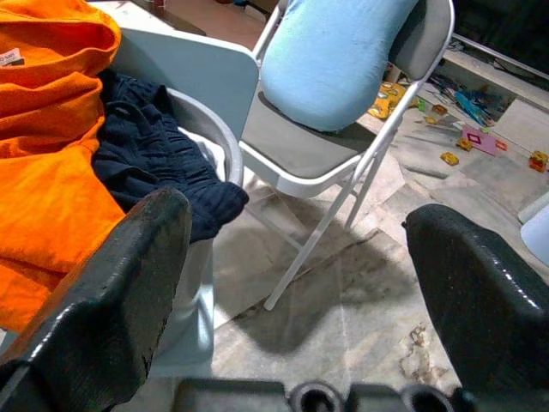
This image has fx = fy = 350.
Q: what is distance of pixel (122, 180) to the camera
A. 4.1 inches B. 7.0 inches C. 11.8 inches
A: C
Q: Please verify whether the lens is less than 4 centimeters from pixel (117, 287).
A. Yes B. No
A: B
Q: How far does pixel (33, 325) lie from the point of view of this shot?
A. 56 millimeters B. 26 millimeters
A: A
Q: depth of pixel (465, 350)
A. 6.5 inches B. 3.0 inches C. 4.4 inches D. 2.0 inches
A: B
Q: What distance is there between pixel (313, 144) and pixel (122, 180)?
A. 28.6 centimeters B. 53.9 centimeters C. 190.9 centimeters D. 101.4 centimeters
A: B
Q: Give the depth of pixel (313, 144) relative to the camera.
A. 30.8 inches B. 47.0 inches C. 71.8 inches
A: A
